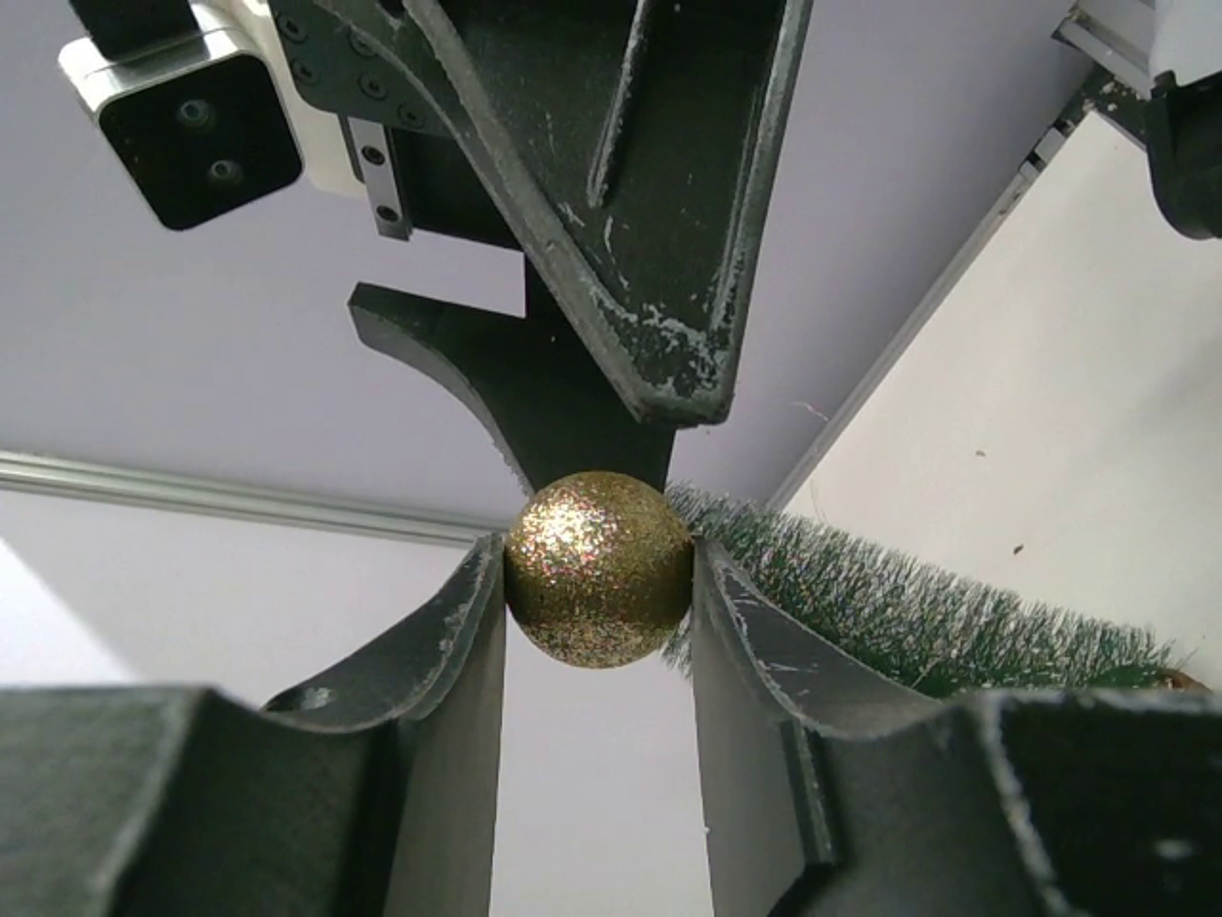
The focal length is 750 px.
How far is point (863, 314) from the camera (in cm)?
77.6
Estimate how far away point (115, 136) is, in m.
0.17
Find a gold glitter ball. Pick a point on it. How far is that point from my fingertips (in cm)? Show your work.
Where the fingertips would meet: pixel (608, 553), depth ~ 14.9 cm
Gold glitter ball: pixel (600, 545), depth ~ 13.8 cm
Ahead = object depth - fingertip depth = 13.8 - 14.9 = -1.1 cm
Right of the fingertips ~ -0.1 cm
Down from the fingertips ~ -0.3 cm
Distance = sqrt(ahead**2 + right**2 + down**2) = sqrt((-1.1)**2 + (-0.1)**2 + (-0.3)**2) = 1.1 cm
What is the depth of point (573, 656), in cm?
14.3
